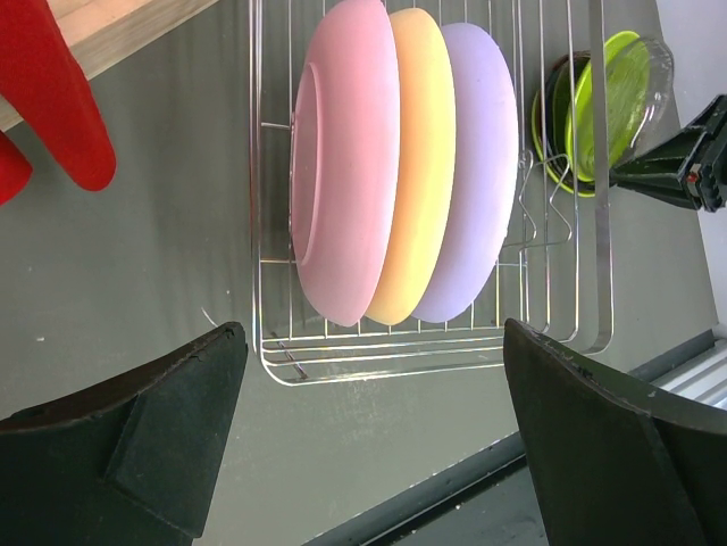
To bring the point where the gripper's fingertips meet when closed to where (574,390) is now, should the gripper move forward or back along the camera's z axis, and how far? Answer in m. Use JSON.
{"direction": "back", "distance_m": 0.055}

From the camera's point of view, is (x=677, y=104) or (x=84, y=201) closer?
(x=84, y=201)

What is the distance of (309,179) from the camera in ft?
0.809

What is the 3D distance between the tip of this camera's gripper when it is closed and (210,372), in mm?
54

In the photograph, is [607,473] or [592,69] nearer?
[607,473]

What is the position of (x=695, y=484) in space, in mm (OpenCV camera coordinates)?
(44, 28, 59)

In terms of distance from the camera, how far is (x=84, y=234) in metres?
0.321

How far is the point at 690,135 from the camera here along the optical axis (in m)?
0.452

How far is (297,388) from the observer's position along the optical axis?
1.254ft

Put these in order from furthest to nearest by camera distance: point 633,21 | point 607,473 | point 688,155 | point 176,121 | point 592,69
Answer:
point 633,21 → point 688,155 → point 592,69 → point 176,121 → point 607,473

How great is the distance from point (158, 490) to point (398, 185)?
0.156 meters

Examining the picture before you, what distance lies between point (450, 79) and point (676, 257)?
0.559 m

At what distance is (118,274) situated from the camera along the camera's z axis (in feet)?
1.080

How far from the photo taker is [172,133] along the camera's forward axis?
347 millimetres

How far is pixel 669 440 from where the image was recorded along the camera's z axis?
6.4 centimetres

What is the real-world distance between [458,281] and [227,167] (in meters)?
0.225

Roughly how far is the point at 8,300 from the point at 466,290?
306mm

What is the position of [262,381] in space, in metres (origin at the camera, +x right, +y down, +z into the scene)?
(-0.089, 0.090, 0.371)

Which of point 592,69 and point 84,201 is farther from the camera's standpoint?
point 592,69

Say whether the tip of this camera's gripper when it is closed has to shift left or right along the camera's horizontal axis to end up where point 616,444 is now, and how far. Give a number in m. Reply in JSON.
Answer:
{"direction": "right", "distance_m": 0.043}

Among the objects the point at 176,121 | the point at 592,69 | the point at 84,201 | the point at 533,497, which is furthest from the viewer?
the point at 533,497

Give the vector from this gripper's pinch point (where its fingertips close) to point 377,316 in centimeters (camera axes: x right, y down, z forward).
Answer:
(0.4, 0.6, 11.4)

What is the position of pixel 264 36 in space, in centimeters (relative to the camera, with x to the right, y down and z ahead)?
(-9.1, -20.4, 38.0)

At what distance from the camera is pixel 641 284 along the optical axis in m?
0.575

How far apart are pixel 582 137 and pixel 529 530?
43.4 centimetres

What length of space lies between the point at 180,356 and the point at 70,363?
0.879 feet

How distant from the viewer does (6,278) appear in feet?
0.986
